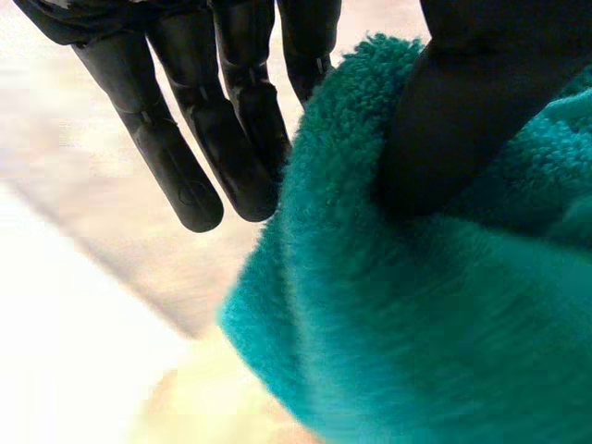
Query: I'm trying to figure out if pixel (18,86) or pixel (112,321) is closer to the camera. Which? Answer in a sentence.
Result: Pixel (18,86) is closer.
Query: I need to know if pixel (104,164) is closer than 26 centimetres to the camera. (Y/N)
Result: N
Query: I'm wondering how far pixel (161,219) is from pixel (18,86). Answer in a sentence.
Result: That's roughly 25.2 centimetres.
Query: distance from camera to pixel (141,320)? Tell me briefly.
Result: About 57.5 centimetres from the camera.
Query: How far away from the viewer does pixel (135,245) sit? Tell me briefly.
Result: Approximately 55.8 centimetres.
